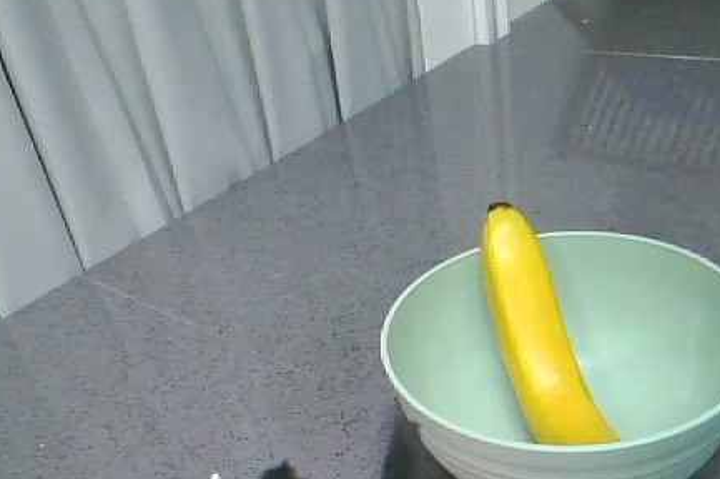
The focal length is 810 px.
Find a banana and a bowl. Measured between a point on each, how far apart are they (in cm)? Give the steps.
Banana: pixel (562, 414), depth ≈ 45.4 cm
Bowl: pixel (670, 336), depth ≈ 49.1 cm
Offset in the image plane ≈ 8.6 cm
Depth offset = 49.1 − 45.4 = 3.7 cm
Straight-line distance = √(offset in the image plane² + depth offset²) = √(8.6² + 3.7²) = 9.4 cm
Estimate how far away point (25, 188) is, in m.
0.734
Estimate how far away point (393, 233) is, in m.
0.760
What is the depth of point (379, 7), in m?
1.011
